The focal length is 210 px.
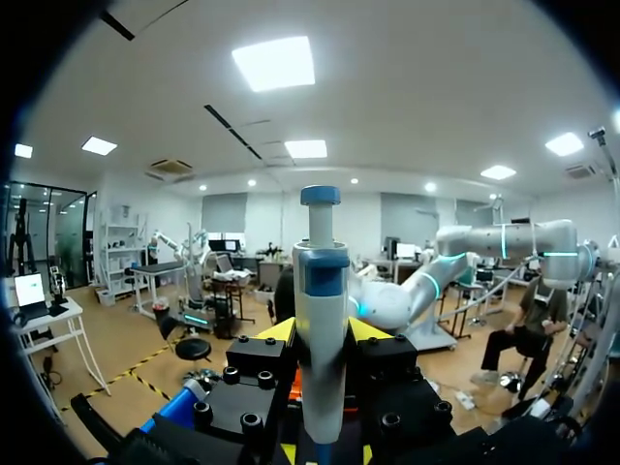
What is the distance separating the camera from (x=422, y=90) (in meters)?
1.366

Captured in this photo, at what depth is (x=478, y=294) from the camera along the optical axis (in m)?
3.355

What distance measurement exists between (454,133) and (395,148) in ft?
3.301

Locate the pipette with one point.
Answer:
(320, 281)

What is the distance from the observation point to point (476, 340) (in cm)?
187.7

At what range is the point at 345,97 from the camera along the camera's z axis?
1.677 meters

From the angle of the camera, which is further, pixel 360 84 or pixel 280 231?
pixel 280 231

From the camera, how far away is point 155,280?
371.4 centimetres

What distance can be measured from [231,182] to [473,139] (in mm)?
4842

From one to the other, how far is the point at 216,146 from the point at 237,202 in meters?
2.904

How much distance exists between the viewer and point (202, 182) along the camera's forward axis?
159.30 inches

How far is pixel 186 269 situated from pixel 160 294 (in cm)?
209.9

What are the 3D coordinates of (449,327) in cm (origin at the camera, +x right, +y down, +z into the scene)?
(187.8, 124.4, 238.5)

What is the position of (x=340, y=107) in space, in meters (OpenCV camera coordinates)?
(0.219, -1.454, 1.854)

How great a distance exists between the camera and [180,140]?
2.162 meters

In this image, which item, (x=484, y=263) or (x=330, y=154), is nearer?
(x=330, y=154)

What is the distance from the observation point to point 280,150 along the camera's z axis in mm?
3032

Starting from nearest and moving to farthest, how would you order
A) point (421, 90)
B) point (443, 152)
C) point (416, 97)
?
1. point (421, 90)
2. point (416, 97)
3. point (443, 152)
